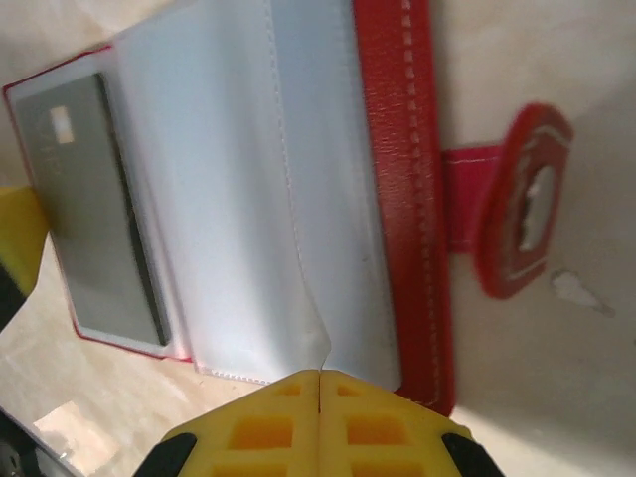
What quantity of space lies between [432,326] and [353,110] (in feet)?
0.164

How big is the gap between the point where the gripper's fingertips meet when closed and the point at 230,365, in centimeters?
4.1

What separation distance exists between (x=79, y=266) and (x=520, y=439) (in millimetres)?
154

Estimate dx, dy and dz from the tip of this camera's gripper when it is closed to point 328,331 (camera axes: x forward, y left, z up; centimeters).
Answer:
(0.6, -0.2, 1.3)

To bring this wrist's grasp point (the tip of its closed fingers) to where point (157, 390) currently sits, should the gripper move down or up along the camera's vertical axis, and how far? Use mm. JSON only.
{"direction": "down", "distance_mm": 27}

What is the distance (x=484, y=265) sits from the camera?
75 millimetres

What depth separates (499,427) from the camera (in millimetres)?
91

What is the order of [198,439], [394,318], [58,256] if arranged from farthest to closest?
[58,256] → [394,318] → [198,439]

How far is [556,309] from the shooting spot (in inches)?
3.04

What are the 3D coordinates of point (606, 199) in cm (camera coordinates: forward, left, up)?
(6.8, -5.1, 0.8)

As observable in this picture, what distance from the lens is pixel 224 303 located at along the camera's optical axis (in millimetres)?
115

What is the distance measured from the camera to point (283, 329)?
0.106 m

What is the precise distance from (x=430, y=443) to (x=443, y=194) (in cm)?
4.7

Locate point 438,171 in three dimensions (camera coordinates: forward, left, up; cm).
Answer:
(7.8, -2.4, 1.4)

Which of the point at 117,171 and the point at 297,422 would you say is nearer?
the point at 297,422

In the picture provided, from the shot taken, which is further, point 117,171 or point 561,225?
point 117,171

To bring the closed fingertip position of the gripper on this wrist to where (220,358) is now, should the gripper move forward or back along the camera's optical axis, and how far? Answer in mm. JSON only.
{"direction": "forward", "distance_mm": 31}

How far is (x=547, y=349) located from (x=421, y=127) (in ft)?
0.172

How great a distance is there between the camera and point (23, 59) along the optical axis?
5.64 inches

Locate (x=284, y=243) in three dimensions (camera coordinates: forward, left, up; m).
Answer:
(0.098, 0.008, 0.000)

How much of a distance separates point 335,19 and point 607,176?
0.058m

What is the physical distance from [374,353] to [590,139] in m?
0.062

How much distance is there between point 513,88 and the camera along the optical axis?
0.070 meters

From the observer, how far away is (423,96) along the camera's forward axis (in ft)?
0.247

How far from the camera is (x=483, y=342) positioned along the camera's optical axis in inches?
3.41

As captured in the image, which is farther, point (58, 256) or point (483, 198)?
point (58, 256)

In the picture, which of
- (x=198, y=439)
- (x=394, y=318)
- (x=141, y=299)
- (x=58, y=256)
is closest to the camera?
(x=198, y=439)
